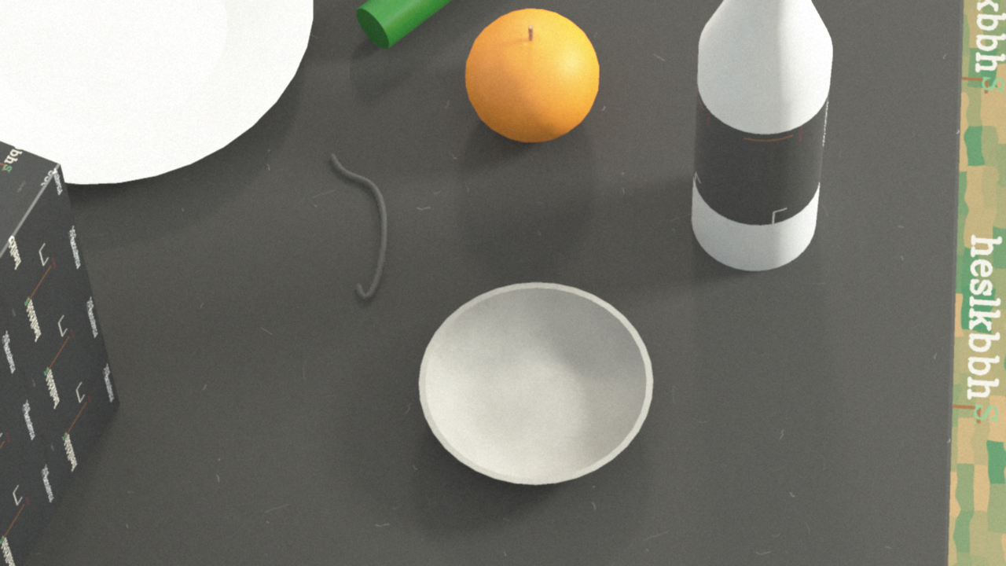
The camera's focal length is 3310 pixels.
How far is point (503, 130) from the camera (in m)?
1.60
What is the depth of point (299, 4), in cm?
165.8
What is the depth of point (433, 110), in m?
1.64
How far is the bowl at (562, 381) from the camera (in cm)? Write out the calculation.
Actual size ≈ 10.8 cm
Opposite edges: (419, 394), (652, 373)
Size in pixels = √((652 − 419)² + (394 − 373)²) = 234 px
Depth = focal length × actual size / size in pixels = 3310 × 10.8 / 234 = 152.8 cm
